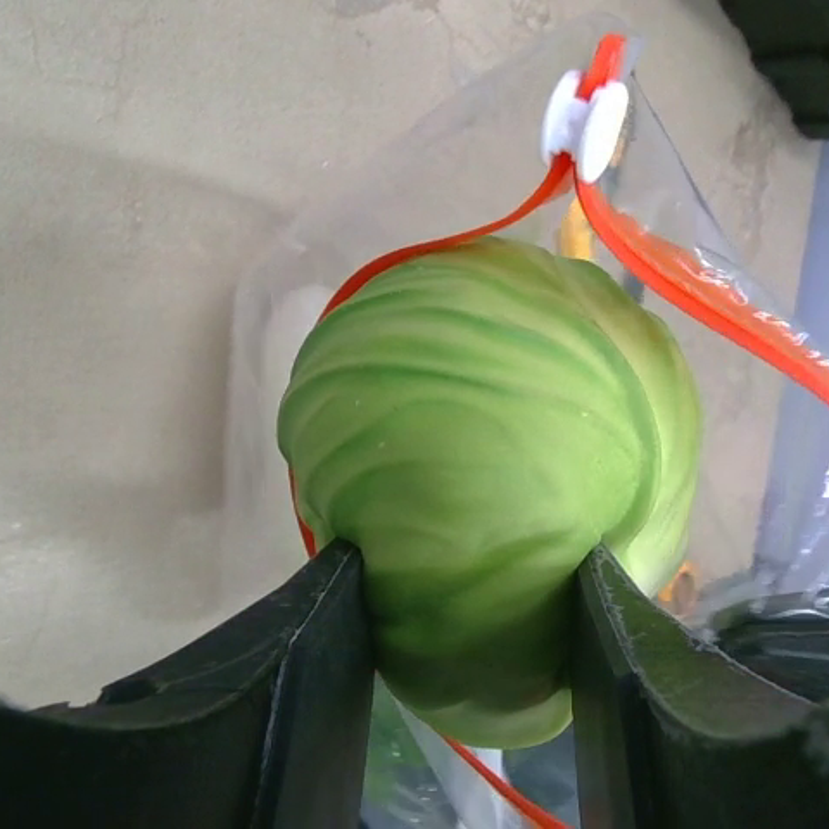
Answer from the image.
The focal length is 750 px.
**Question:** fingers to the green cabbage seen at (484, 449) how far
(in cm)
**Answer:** 3.2

